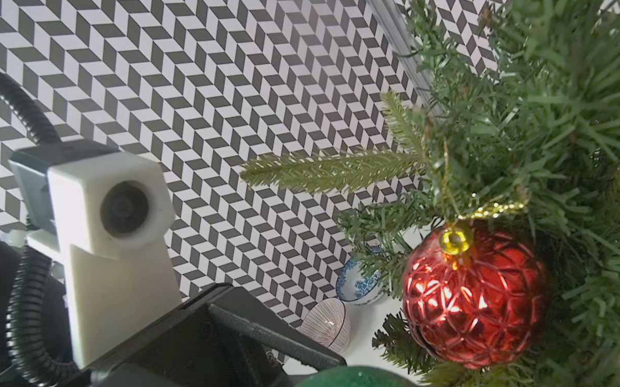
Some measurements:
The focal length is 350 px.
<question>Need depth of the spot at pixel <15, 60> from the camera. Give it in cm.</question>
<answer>The camera sees the spot at pixel <15, 60> at a depth of 52.1 cm.</answer>
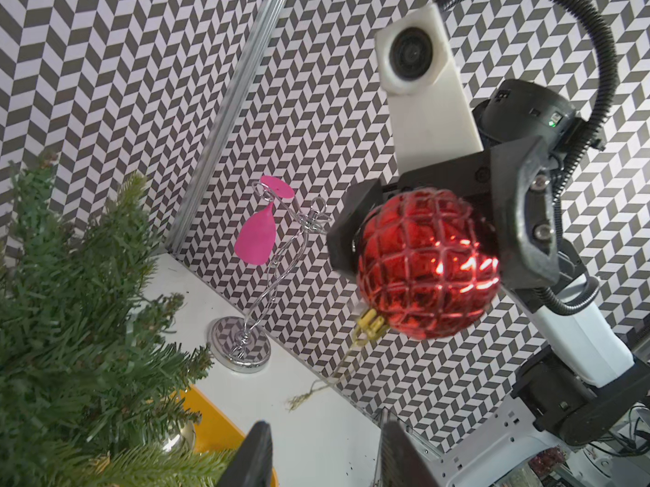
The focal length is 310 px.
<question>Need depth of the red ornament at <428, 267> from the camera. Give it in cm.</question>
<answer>The camera sees the red ornament at <428, 267> at a depth of 11.1 cm.</answer>
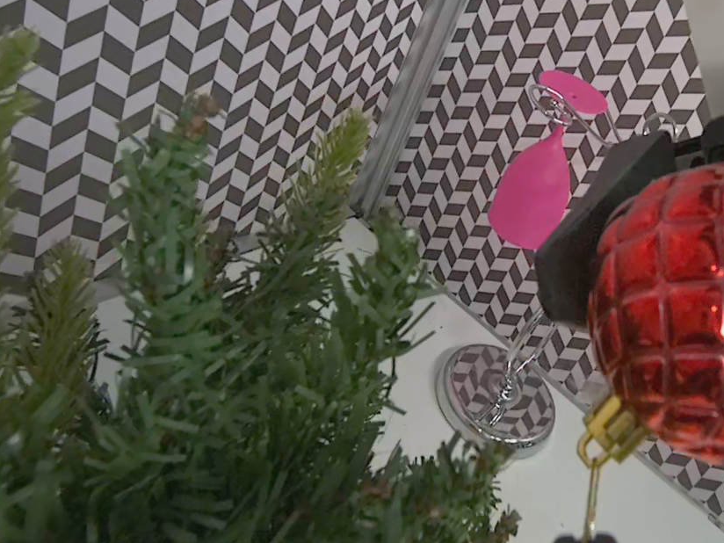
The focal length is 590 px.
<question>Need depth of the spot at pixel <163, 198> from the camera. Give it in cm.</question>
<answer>The camera sees the spot at pixel <163, 198> at a depth of 13.8 cm.</answer>
